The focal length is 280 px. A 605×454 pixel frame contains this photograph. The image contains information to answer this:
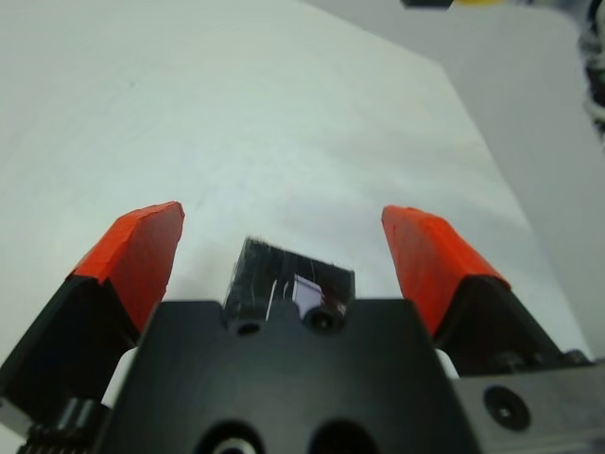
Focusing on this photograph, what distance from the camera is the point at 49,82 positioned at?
17.7 cm

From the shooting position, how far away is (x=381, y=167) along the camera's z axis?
0.253 meters

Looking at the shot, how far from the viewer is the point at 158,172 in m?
0.163

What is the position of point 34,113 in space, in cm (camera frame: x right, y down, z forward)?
(-14.1, -7.0, 15.7)

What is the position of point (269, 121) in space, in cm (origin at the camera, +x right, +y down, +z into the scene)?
(-1.2, -9.7, 23.7)

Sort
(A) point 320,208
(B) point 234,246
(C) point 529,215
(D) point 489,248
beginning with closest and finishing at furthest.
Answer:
1. (B) point 234,246
2. (A) point 320,208
3. (D) point 489,248
4. (C) point 529,215

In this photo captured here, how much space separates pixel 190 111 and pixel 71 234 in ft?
0.417

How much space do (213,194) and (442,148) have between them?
0.947 ft

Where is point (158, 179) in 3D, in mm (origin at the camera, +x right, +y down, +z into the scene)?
(-71, -33, 160)

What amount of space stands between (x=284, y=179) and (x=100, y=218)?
11.2 centimetres

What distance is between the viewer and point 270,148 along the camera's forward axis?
21.6 centimetres

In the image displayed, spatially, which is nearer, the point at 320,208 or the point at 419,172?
the point at 320,208

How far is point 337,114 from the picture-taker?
11.34 inches

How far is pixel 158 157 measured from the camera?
0.170 m

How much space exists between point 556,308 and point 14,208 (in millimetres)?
352

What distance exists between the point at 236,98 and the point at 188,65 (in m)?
0.056

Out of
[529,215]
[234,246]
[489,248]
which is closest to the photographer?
[234,246]

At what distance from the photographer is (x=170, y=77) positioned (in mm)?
229

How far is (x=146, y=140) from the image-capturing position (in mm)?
175

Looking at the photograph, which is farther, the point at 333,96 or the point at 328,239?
the point at 333,96

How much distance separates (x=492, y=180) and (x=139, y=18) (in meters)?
0.412

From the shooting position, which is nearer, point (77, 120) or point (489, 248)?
point (77, 120)

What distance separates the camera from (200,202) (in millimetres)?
162
